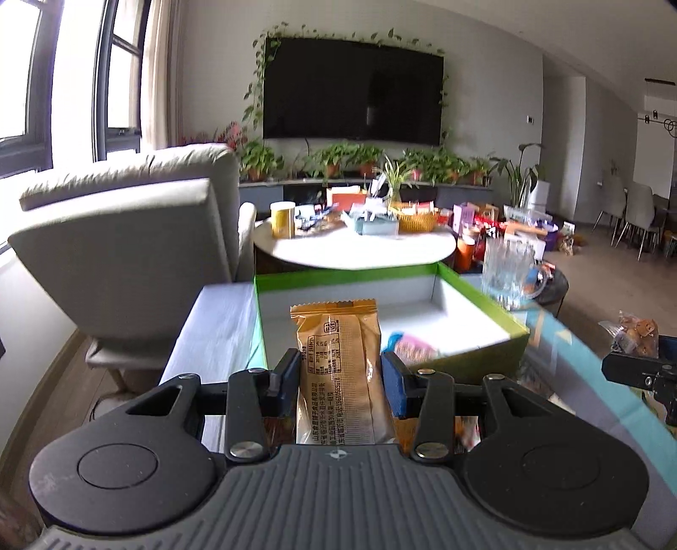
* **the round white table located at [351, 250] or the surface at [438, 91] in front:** round white table located at [351, 250]
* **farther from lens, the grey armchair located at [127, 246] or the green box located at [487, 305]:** grey armchair
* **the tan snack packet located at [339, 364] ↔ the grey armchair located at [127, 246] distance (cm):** 60.6
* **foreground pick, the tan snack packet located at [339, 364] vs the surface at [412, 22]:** tan snack packet located at [339, 364]
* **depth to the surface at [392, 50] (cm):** 219.7
